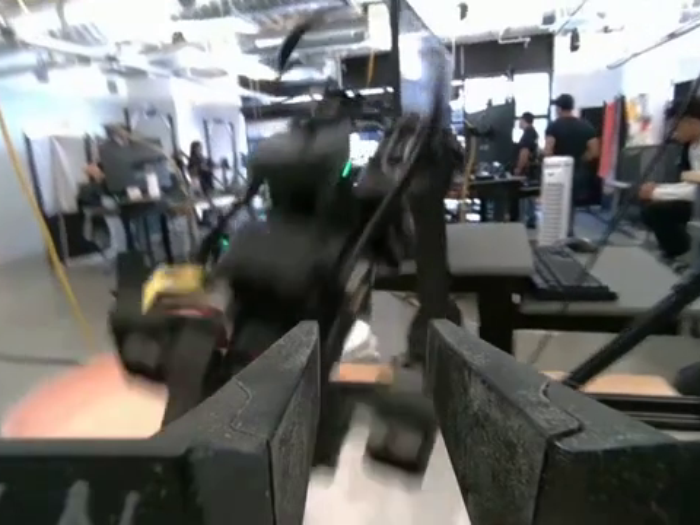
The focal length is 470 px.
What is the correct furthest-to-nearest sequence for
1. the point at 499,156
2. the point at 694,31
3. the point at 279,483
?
the point at 694,31
the point at 499,156
the point at 279,483

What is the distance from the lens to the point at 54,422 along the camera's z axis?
15.92 inches

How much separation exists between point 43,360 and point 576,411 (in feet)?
11.314

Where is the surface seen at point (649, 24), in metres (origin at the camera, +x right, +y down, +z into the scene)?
(3.066, -2.444, 4.936)

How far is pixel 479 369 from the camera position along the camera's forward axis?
78 mm

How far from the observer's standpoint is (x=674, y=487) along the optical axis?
39 mm

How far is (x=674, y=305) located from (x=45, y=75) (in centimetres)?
624.4

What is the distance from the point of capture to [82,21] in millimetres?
4397

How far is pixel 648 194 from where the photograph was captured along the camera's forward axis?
325.5 cm

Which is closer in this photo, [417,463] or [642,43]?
[417,463]

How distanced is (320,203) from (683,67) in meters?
6.091

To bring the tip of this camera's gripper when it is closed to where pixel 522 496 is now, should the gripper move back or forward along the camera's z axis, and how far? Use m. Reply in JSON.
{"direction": "back", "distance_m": 0.045}

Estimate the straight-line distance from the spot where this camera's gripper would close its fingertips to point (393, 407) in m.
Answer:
0.116

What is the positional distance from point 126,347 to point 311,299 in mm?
107

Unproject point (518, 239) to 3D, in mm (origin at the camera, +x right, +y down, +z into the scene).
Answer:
(449, -60, 1280)

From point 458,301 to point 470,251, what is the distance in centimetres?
19.3

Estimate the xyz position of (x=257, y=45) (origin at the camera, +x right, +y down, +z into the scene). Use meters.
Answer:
(-1.078, -2.506, 5.428)

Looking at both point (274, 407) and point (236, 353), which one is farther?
point (236, 353)

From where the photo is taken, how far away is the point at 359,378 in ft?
2.714

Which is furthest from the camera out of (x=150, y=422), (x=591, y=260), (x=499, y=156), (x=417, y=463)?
(x=499, y=156)

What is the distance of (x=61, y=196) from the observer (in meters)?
5.306

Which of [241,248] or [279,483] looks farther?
[241,248]

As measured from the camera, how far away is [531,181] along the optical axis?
141.11 inches

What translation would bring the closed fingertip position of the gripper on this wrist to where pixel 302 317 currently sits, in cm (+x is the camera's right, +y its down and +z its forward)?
(-2.9, 0.7, 12.2)

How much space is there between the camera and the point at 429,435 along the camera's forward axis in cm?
20.7

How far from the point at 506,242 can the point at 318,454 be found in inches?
44.18

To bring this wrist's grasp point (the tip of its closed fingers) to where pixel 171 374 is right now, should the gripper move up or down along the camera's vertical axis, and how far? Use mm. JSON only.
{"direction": "down", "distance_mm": 35}
